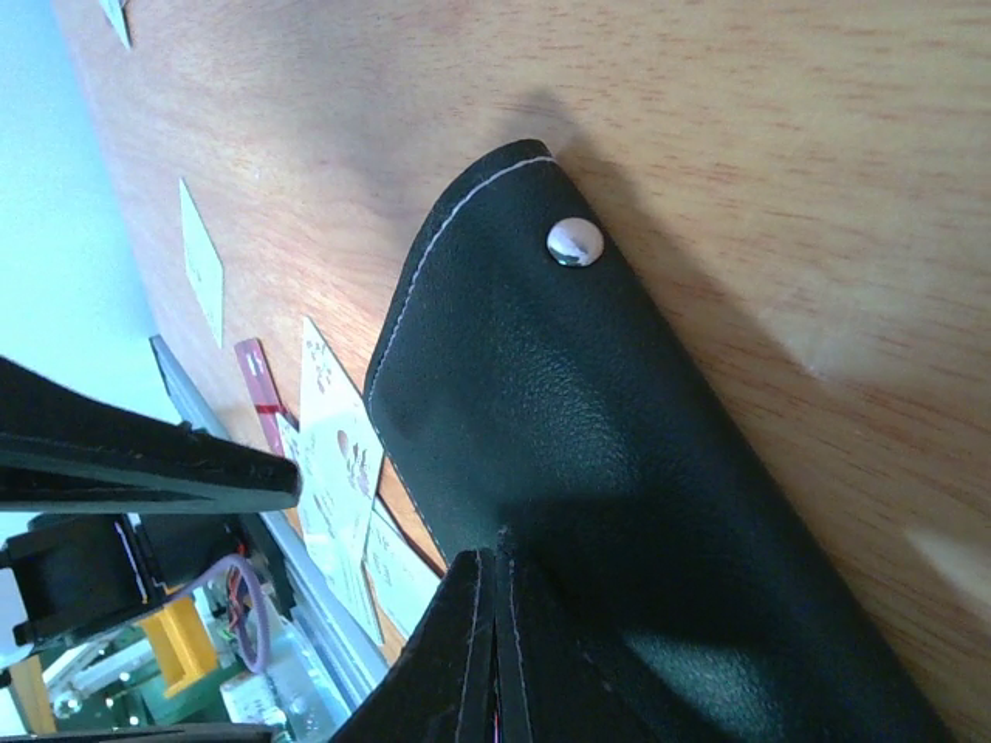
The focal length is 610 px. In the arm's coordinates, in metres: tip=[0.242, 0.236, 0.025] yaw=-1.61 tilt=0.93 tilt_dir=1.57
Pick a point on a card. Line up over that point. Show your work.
Card: pixel (205, 270)
Spot straight below the gripper: (582, 532)
Error right in the picture ≈ -0.270 m
Error up in the picture ≈ -0.026 m, ignoring height (the point only appears above the landing spot because of the viewpoint)
Picture right, in the arm's axes = (cos(yaw), sin(yaw)) = (cos(-1.61), sin(-1.61)) = (-0.039, -0.999)
Picture up, in the arm's axes = (-sin(yaw), cos(yaw)) = (0.999, -0.039)
Move = error right · picture right + error up · picture up = -0.270 · (-0.039, -0.999) + (-0.026) · (0.999, -0.039) = (-0.015, 0.271) m
Target = tip + move = (0.242, 0.236) + (-0.015, 0.271) = (0.227, 0.507) m
Length of the move = √((-0.015)² + 0.271²) = 0.271 m
Lined up already (within 0.02 m)? 0.271 ≥ 0.02, so no
